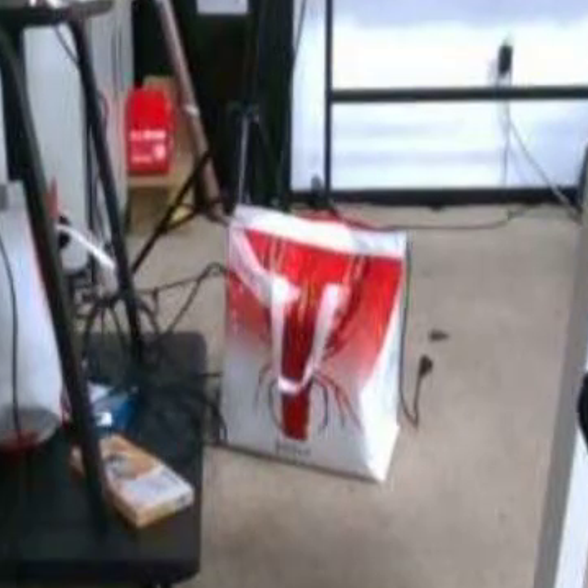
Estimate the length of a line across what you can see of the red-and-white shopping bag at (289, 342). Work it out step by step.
Actual span ~ 28.1 cm
Opposite edges: (225, 339), (400, 348)
Apparent span = sqrt((400 - 225)**2 + (348 - 339)**2) = 175 px
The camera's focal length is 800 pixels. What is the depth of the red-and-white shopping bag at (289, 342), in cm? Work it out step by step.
Depth = focal length * actual span / apparent span = 800 * 28.1 / 175 = 128.5 cm
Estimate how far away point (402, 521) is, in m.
1.193
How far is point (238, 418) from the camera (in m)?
1.348
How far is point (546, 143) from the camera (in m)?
2.766
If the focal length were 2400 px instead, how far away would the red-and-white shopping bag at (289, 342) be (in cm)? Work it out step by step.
Depth = focal length * actual span / apparent span = 2400 * 28.1 / 175 = 385.4 cm
